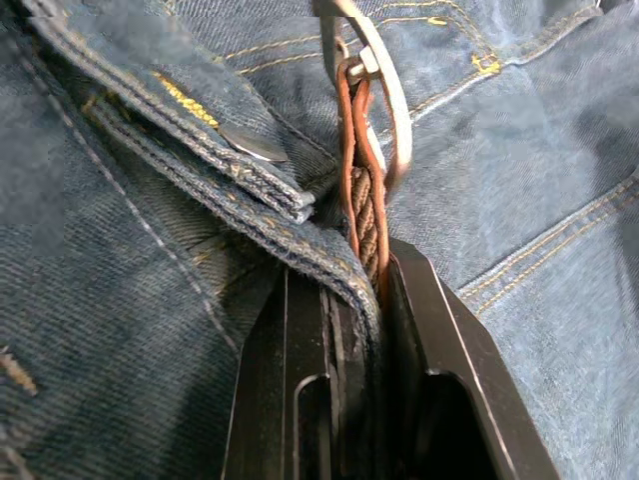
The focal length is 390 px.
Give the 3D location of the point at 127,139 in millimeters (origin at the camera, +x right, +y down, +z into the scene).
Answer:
(-39, -20, 79)

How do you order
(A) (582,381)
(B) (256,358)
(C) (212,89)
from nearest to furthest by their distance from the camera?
(B) (256,358) → (C) (212,89) → (A) (582,381)

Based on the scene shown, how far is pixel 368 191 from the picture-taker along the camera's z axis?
0.08 metres

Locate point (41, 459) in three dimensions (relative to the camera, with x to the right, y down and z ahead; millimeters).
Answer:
(-46, 37, 65)

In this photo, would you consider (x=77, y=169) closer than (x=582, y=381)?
Yes

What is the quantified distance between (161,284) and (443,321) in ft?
0.18

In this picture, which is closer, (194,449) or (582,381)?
(194,449)

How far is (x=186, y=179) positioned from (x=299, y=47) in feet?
0.23

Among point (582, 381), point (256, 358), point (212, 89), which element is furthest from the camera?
point (582, 381)

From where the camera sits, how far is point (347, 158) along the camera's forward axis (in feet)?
0.27

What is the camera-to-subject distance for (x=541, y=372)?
0.12 meters

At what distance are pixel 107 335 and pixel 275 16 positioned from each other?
0.346ft

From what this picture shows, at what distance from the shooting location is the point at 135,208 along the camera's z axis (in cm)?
8.2

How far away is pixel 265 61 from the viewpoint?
116mm

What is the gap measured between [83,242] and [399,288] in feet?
0.20

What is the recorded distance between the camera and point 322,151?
10.8 cm

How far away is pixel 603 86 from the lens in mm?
189

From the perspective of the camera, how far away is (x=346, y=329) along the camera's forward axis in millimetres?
66

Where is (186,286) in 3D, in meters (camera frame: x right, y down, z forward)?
(-0.028, 0.010, 0.082)

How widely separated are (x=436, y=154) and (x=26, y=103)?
4.16 inches

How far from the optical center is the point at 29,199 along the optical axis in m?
0.07

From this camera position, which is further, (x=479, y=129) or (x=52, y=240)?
(x=479, y=129)
